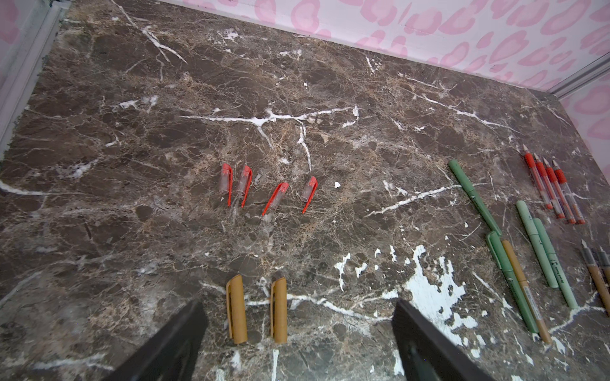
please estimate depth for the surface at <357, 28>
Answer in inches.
17.4
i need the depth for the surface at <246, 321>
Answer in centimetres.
22.4
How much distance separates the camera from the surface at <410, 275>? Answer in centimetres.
29.0
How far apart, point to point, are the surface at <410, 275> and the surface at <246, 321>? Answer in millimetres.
218
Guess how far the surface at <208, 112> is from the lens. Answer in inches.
11.6
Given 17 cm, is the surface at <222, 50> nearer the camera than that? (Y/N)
N
